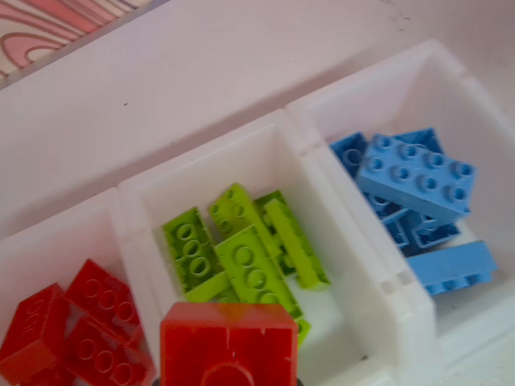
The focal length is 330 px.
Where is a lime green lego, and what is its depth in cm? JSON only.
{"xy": [258, 284], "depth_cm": 21.9}
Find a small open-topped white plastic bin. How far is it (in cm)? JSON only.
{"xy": [387, 335], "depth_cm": 18.9}
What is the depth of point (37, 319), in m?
0.226
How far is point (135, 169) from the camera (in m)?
0.314
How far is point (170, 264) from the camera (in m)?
0.222
